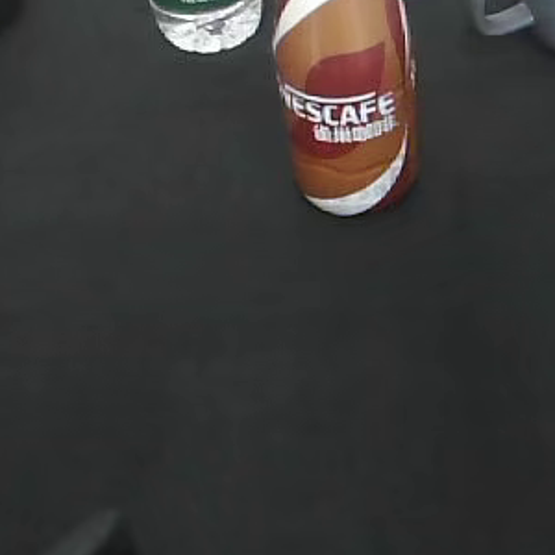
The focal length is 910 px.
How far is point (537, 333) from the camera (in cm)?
31.8
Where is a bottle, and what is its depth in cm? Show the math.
Pixel: (346, 97)
Edges: (281, 97), (414, 93)
Span in the image = √((414 - 281)² + (97 - 93)²) = 133 px
Real span ≈ 4.9 cm
Depth = focal length × real span / span in the image = 910 × 4.9 / 133 = 33.5 cm
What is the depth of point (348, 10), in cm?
29.6
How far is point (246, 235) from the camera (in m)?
0.368
